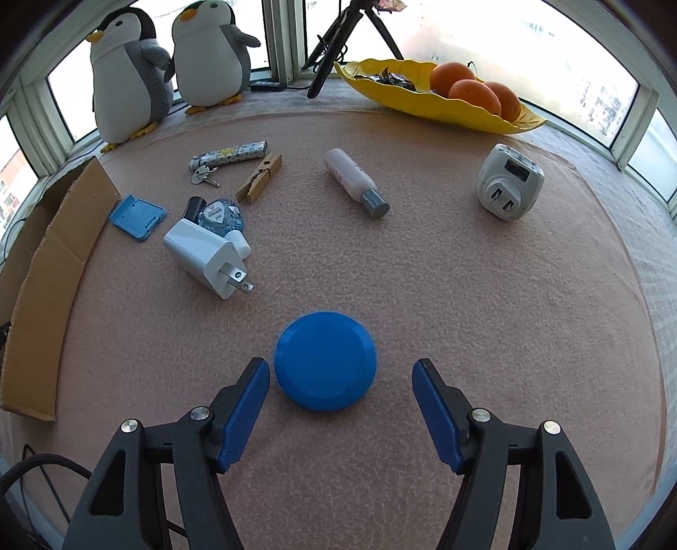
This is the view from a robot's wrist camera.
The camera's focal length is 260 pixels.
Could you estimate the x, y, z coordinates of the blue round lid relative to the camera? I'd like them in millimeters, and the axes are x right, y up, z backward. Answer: -6, -28, -119
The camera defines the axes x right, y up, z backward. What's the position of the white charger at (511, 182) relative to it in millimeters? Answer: 130, 84, -154
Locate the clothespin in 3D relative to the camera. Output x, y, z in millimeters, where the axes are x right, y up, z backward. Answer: -63, 90, -184
